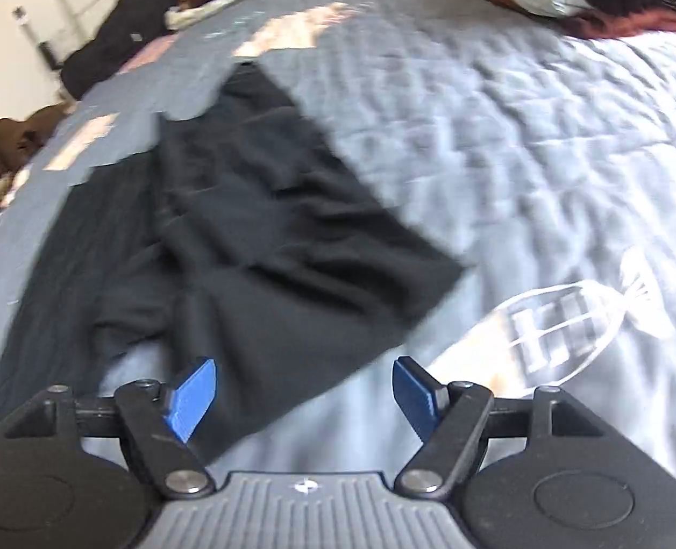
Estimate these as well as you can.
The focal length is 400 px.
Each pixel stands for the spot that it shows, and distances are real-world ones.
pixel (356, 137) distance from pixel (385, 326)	8 inches
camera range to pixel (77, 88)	46 inches
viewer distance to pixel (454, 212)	10 inches
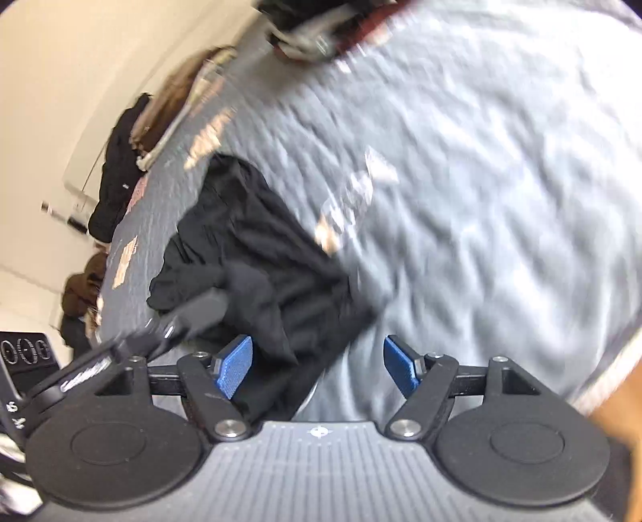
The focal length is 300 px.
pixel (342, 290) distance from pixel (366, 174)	5 inches
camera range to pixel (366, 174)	12 inches
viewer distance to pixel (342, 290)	11 inches
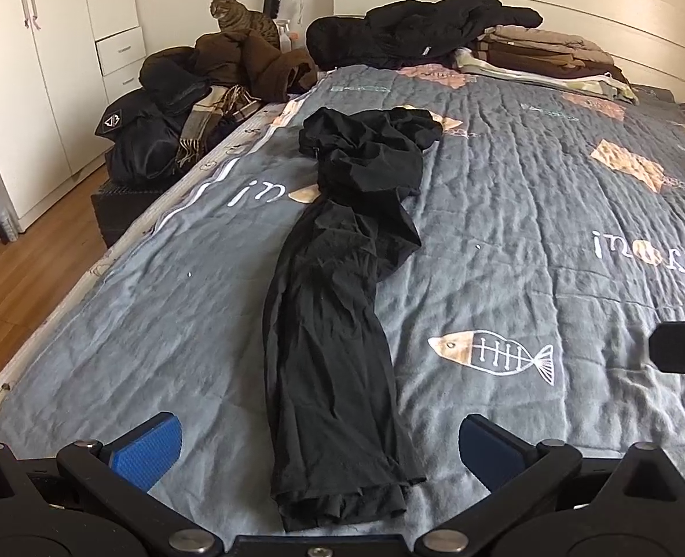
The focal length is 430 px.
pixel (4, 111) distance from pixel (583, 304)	94 inches
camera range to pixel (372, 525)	12 inches
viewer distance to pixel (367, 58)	56 inches
